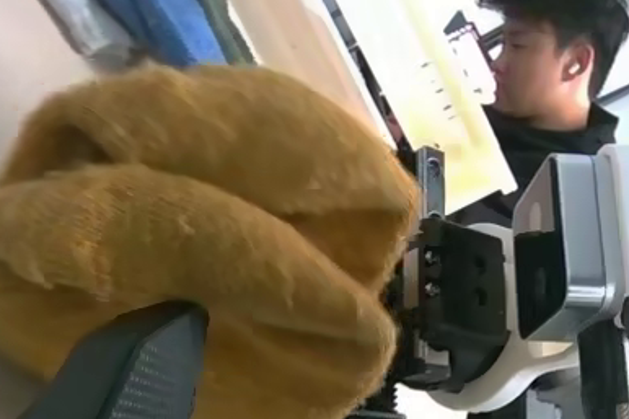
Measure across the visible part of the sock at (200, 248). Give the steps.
Real size ≈ 8.4 cm
Opposite edges: (17, 133), (389, 367)
Size in the image = √((389 - 17)² + (367 - 133)²) = 439 px
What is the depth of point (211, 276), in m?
0.100
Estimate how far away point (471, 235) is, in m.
0.208
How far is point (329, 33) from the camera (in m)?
0.697
